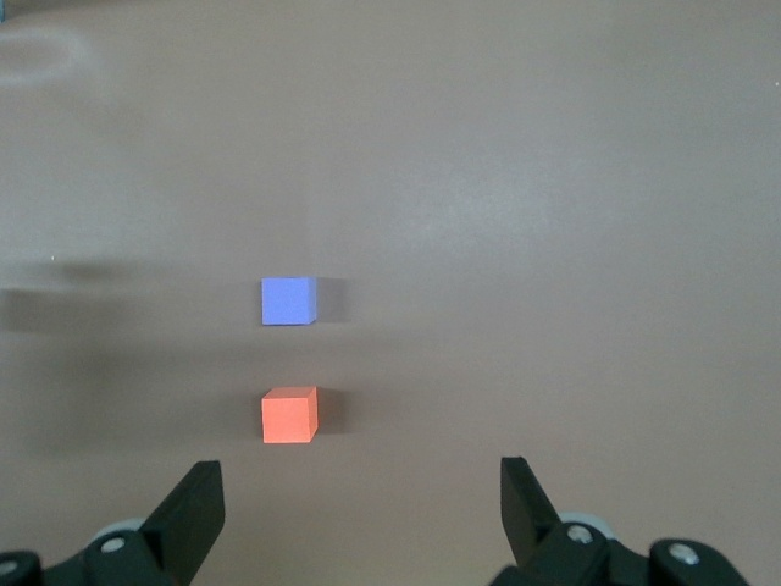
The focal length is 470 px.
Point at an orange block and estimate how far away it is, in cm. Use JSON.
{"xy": [288, 408], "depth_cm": 61.8}
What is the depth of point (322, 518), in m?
0.695
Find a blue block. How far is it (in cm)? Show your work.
Position in the image: (288, 298)
Edge pixels: (261, 300), (315, 300)
Apparent span = 315 - 261 = 54 px
True span ≈ 6.8 cm
Depth = focal length * true span / apparent span = 470 * 6.8 / 54 = 59.2 cm
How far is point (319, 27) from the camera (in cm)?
63.8
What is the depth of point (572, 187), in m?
0.646
